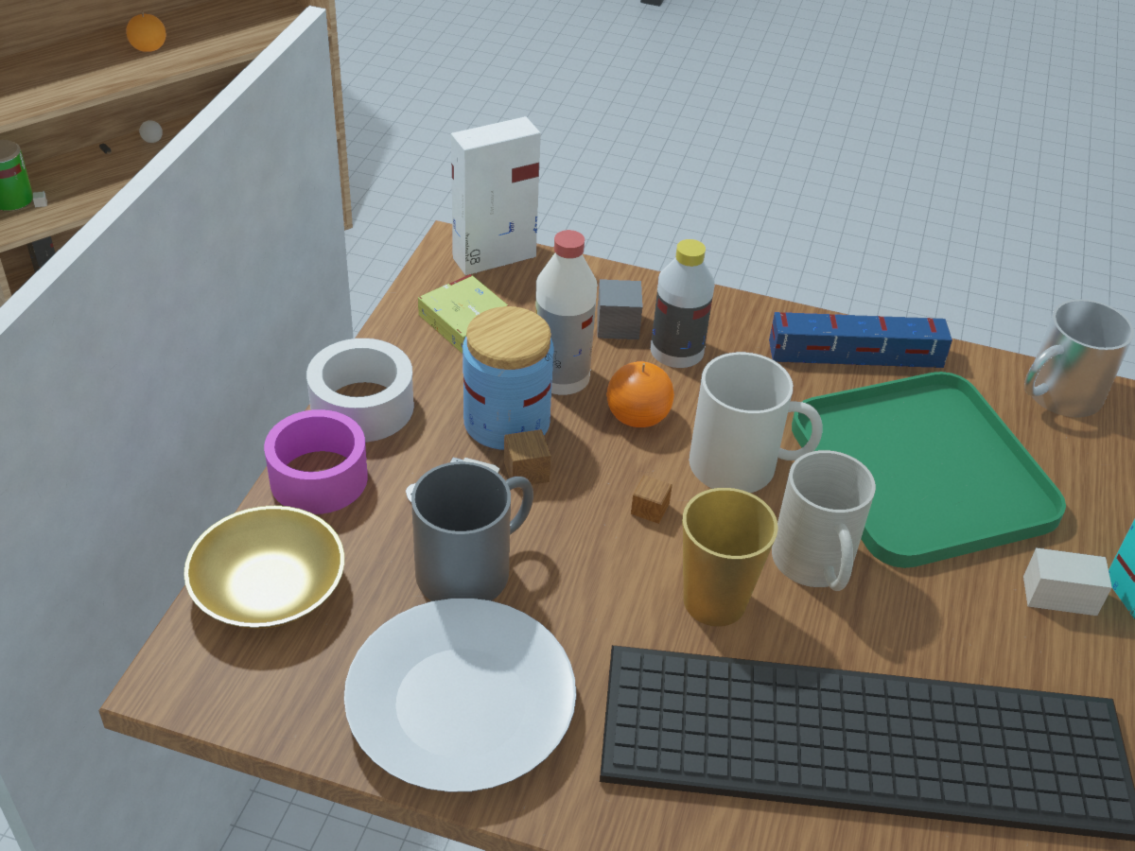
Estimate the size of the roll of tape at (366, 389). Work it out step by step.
True span ≈ 10.3 cm
Opposite edges: (308, 392), (412, 388)
Span in pixels = √((412 - 308)² + (392 - 388)²) = 104 px
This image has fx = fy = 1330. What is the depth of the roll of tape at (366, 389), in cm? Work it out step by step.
Distance = focal length × true span / span in pixels = 1330 × 10.3 / 104 = 131.7 cm
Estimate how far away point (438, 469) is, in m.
1.178
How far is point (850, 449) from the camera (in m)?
1.362
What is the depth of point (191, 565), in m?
1.179
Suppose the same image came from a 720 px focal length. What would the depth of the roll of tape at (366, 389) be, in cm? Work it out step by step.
Distance = focal length × true span / span in pixels = 720 × 10.3 / 104 = 71.3 cm
